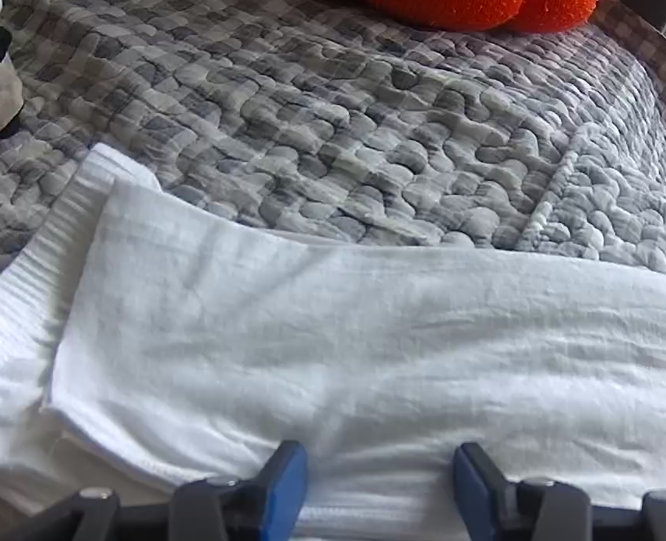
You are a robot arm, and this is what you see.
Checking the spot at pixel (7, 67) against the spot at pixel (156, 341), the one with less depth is the spot at pixel (156, 341).
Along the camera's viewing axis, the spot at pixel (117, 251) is 18.4 cm out.
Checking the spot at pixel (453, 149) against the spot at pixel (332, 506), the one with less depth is the spot at pixel (332, 506).
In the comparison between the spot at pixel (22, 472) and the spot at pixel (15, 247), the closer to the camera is the spot at pixel (22, 472).
